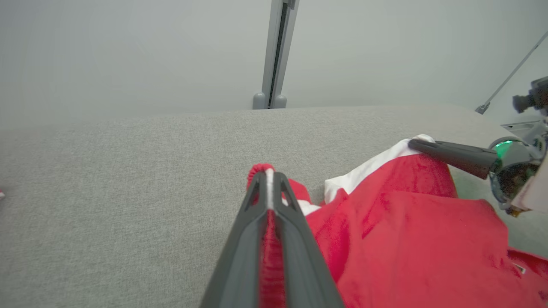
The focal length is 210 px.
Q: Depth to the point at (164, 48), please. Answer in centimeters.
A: 49.9 cm
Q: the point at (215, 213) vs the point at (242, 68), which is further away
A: the point at (242, 68)
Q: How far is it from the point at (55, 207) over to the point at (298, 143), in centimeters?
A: 27.4 cm
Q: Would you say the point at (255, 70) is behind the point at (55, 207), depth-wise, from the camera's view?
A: yes
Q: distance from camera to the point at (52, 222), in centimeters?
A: 17.7 cm
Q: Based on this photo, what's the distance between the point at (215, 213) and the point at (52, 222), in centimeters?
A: 14.4 cm
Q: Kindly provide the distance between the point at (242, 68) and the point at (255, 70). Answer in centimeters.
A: 4.0 cm
